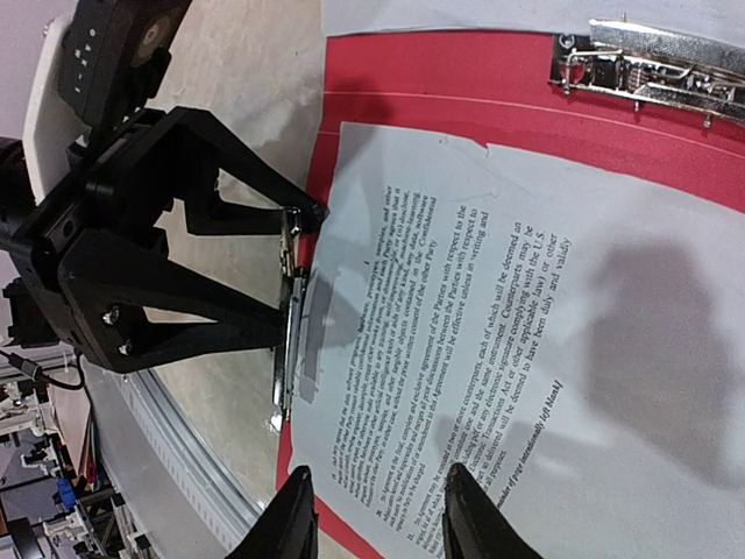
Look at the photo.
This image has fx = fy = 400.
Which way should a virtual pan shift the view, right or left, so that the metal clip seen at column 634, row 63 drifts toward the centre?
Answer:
right
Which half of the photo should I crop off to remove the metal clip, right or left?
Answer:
right
